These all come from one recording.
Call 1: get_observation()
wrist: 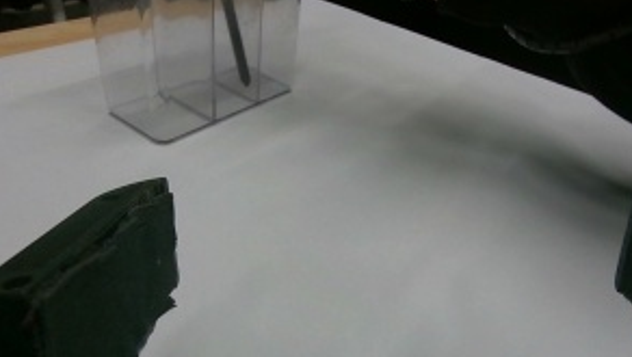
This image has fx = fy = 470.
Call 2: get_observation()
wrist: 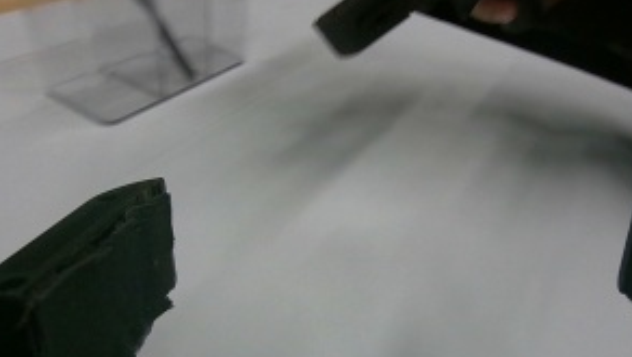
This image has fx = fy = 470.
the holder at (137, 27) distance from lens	27.3 centimeters
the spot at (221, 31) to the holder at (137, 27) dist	7.0 centimeters
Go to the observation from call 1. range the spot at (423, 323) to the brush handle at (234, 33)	21.1 centimeters
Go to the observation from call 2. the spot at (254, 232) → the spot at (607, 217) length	21.4 centimeters
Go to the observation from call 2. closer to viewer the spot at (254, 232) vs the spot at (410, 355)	The spot at (410, 355)
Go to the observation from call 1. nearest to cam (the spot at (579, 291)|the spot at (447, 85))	The spot at (579, 291)
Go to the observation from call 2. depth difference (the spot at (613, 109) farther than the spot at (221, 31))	6.2 centimeters
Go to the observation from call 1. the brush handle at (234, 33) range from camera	30.7 centimeters
